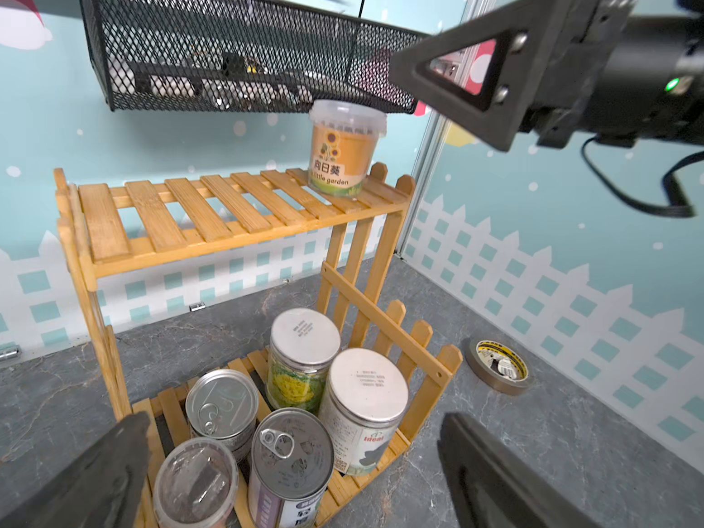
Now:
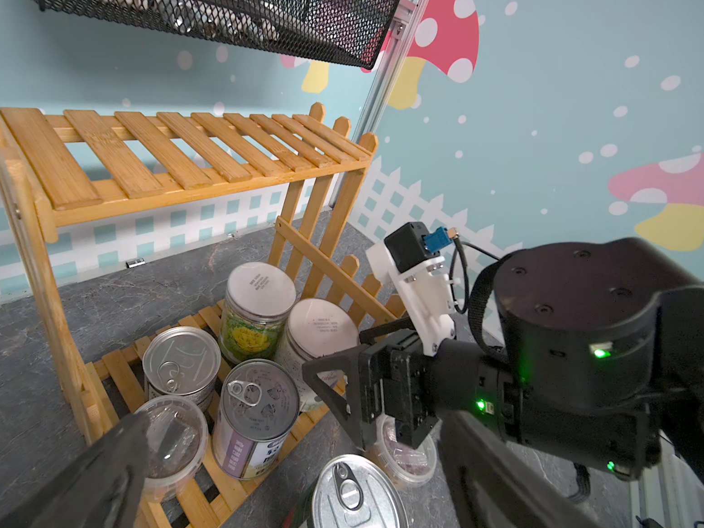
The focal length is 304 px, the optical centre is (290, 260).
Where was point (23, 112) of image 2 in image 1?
[94, 187]
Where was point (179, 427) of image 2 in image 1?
[211, 472]
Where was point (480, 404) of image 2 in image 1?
hidden
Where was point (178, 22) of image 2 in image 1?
[218, 102]
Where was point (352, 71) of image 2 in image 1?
[402, 116]
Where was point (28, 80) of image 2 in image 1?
[117, 160]
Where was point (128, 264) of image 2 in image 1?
[191, 308]
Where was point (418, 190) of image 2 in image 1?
[487, 228]
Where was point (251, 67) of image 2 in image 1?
[299, 127]
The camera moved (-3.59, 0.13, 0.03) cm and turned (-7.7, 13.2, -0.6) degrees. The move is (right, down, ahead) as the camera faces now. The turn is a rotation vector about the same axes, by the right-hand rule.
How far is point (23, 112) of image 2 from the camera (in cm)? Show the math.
Same point in image 1: (94, 187)
Lens distortion: small, but non-square pixels can throw off triangulation
Depth ≈ 17.9 cm
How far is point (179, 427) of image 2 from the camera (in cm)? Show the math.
Same point in image 1: (211, 472)
Lens distortion: small, but non-square pixels can throw off triangulation
Depth ≈ 26.4 cm
